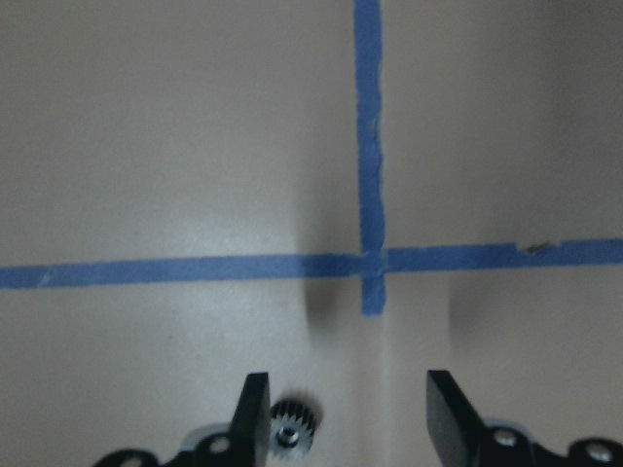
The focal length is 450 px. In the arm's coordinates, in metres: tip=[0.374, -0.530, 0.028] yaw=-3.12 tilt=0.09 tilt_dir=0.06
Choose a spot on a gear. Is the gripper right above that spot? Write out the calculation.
Gear: pixel (293, 420)
Going straight down, the gripper lands at: (348, 362)
Error right in the image ≈ -0.024 m
Error up in the image ≈ -0.023 m
Image right, in the arm's axes = (cos(yaw), sin(yaw)) = (cos(-3.12), sin(-3.12)) = (-1.000, -0.022)
Image up, in the arm's axes = (-sin(yaw), cos(yaw)) = (0.022, -1.000)
Move = error right · image right + error up · image up = -0.024 · (-1.000, -0.022) + (-0.023) · (0.022, -1.000) = (0.023, 0.024) m
New position = tip + move = (0.374, -0.530) + (0.023, 0.024) = (0.397, -0.506) m
Distance to move = √(0.023² + 0.024²) = 0.033 m
Lined up (within 0.02 m)? 0.033 ≥ 0.02, so no
